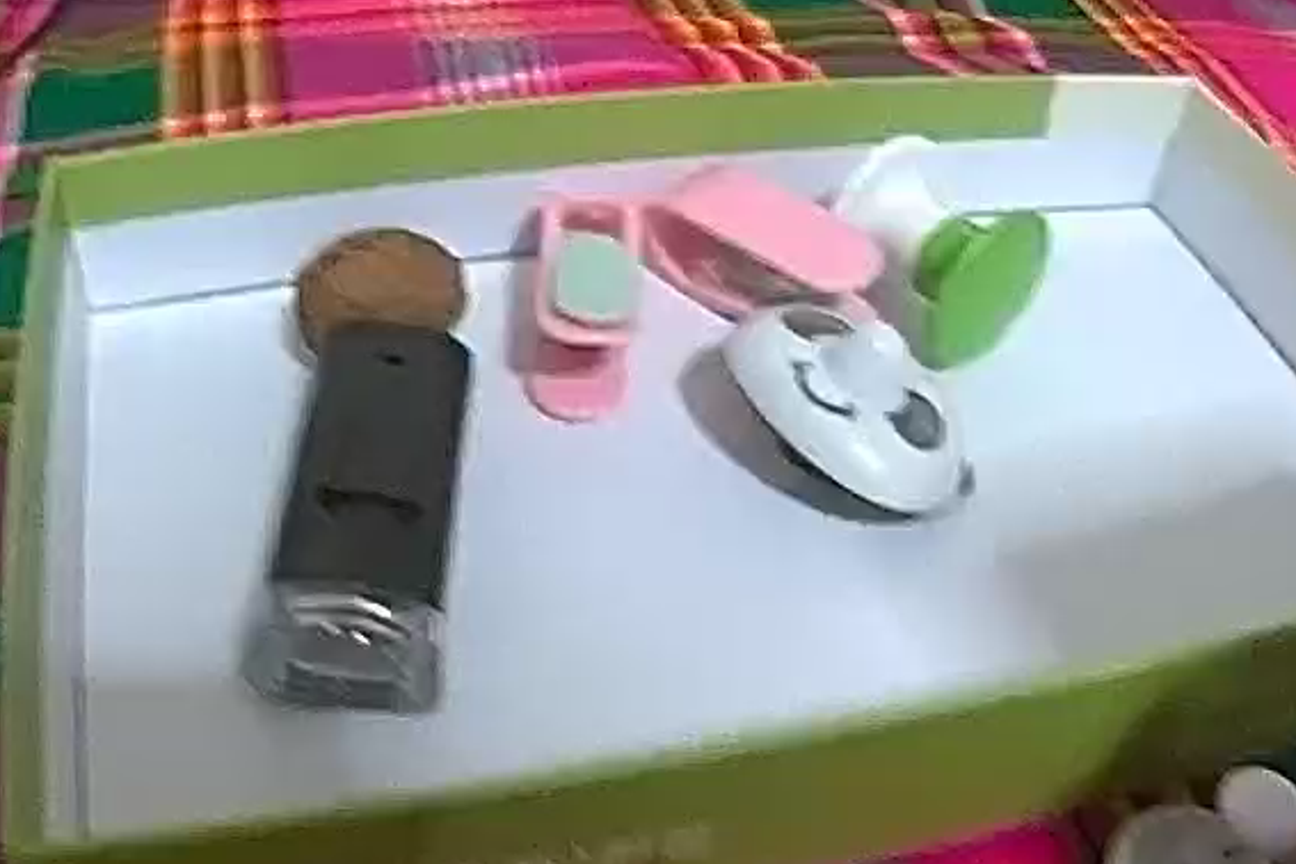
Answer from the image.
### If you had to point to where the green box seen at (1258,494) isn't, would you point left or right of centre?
left

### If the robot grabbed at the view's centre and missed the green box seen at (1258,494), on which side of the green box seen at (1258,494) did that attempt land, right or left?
left

